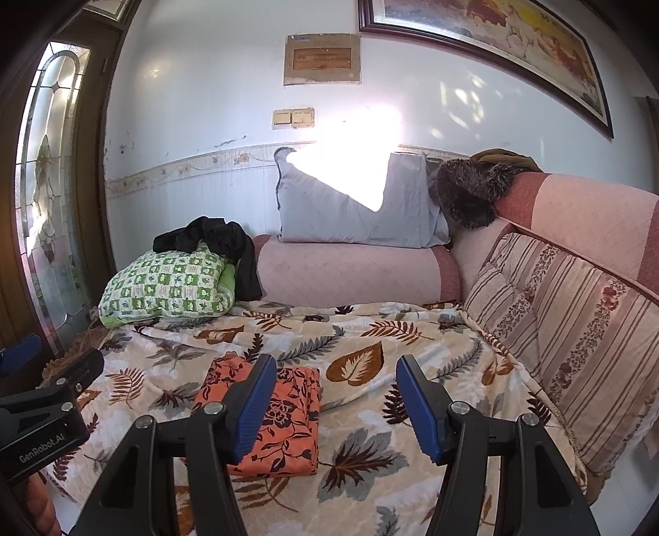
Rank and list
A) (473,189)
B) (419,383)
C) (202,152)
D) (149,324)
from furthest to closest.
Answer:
1. (202,152)
2. (473,189)
3. (149,324)
4. (419,383)

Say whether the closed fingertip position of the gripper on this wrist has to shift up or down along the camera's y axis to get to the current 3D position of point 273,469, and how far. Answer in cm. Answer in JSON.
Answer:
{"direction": "down", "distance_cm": 22.6}

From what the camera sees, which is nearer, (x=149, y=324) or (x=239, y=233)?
(x=149, y=324)

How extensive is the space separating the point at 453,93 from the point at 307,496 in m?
1.425

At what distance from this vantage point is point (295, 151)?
2.806ft

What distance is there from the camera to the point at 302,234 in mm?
904

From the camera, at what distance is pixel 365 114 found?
859 millimetres

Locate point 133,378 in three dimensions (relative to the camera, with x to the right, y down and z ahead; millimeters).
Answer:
(-512, 223, 465)

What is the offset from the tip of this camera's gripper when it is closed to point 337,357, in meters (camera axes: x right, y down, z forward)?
(0.007, 0.132, 0.497)

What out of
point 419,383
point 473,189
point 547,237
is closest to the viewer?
point 419,383

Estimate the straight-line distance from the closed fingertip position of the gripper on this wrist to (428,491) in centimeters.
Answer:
35.0

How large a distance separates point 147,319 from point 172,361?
0.238 meters

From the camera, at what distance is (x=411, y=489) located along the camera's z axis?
29.4 centimetres

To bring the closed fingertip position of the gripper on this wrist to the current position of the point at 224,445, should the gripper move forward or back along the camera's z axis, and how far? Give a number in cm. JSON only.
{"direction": "back", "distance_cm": 6.6}

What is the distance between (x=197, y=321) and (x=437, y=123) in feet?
4.001

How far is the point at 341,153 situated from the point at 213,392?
871 millimetres

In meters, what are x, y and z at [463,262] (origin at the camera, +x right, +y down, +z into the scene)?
(0.504, -0.110, 0.888)

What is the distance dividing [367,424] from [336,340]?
0.899 ft

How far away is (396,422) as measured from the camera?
1.423 ft

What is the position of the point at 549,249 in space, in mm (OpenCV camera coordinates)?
(622, -119, 526)

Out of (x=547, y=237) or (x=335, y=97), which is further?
(x=335, y=97)

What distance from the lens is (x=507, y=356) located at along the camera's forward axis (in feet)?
1.814

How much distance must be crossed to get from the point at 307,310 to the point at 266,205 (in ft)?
1.677

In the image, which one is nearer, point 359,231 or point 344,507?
point 344,507

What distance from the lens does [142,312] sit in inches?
24.76

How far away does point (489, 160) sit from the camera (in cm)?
75.5

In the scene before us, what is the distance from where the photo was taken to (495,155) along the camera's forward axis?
2.461 ft
